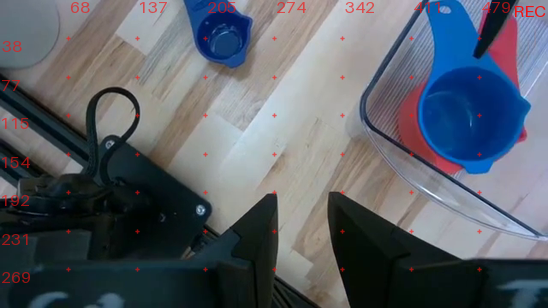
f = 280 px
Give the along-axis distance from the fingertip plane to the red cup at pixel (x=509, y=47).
About 148 mm.
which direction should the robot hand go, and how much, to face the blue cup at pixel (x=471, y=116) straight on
173 mm to the right, 4 mm up.
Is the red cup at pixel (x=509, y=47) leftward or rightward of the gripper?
Right.
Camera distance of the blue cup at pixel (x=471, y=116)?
About 259 mm.
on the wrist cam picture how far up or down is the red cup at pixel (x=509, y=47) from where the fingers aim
63 mm up.
